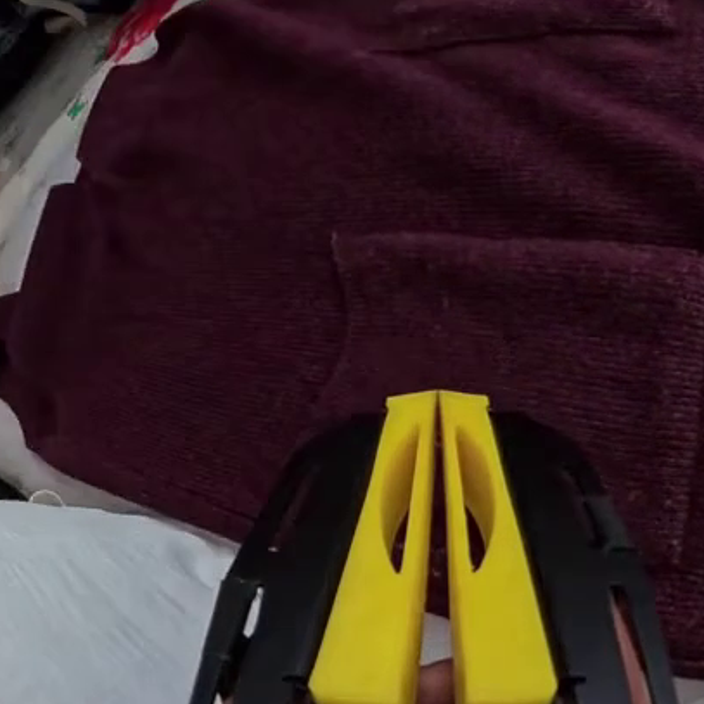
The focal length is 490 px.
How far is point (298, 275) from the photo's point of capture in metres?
0.306

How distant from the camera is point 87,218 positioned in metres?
0.466

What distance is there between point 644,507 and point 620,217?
0.477ft

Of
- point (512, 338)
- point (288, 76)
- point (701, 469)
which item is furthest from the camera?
point (288, 76)

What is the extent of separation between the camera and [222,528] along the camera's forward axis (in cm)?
28.1

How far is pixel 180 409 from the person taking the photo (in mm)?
328

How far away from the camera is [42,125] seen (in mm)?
735

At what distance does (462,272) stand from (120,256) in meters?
0.315

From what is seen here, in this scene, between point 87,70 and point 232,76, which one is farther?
point 87,70

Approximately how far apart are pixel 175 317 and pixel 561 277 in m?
0.267

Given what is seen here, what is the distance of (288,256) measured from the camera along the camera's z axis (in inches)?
12.36

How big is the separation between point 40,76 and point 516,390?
112.9 centimetres

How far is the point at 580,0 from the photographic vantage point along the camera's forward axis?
252 millimetres

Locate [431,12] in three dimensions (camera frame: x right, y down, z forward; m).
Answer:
(0.050, -0.248, 0.309)

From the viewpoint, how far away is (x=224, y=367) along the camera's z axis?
1.043 ft

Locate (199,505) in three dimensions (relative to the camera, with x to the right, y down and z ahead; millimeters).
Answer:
(-99, 95, 295)

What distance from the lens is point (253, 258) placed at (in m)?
0.330

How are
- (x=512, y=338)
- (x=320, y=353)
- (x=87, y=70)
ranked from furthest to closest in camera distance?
(x=87, y=70) > (x=320, y=353) > (x=512, y=338)

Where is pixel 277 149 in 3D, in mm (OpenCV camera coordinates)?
(-56, -149, 346)

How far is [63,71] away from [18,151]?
167 mm

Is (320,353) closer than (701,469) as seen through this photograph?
No

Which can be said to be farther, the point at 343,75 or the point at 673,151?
the point at 343,75

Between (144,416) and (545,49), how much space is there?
0.371m
